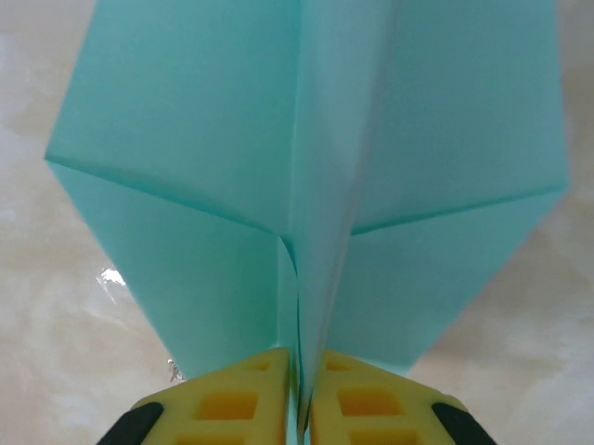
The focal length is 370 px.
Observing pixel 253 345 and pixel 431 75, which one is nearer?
pixel 431 75

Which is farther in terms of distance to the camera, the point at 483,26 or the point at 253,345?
the point at 253,345

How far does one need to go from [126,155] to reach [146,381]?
0.227 feet

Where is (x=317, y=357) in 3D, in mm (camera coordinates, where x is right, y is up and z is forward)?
(5, -29, 82)

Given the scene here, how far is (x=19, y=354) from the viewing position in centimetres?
11.1

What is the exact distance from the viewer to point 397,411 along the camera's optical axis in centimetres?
6.5

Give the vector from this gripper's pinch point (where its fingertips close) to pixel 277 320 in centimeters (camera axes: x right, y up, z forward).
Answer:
(-0.6, 1.1, 0.2)

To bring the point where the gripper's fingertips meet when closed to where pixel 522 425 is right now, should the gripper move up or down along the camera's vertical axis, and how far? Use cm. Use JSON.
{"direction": "down", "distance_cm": 2.4}

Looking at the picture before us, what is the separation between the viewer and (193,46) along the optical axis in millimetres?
79

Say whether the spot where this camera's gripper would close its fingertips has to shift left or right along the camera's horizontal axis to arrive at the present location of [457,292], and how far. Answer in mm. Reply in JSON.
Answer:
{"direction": "right", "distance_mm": 40}

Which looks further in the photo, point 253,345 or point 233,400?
point 253,345

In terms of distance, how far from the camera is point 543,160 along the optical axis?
0.082m

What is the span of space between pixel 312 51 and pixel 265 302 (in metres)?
0.060

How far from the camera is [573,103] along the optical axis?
3.10 inches

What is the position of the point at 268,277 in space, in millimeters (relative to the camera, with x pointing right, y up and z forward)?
(-7, -13, 92)

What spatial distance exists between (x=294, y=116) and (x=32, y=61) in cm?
6.2

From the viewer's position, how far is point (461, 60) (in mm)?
77

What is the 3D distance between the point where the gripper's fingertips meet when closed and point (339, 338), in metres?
0.013

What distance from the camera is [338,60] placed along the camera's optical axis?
7.7 centimetres

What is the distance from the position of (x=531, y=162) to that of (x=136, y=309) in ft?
0.354

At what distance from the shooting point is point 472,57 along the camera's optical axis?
0.077m

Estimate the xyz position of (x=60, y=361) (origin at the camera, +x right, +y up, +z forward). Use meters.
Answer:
(-0.073, -0.041, 0.111)

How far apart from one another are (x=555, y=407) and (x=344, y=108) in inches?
4.07

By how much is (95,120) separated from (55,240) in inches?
1.43

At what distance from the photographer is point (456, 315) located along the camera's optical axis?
95 millimetres
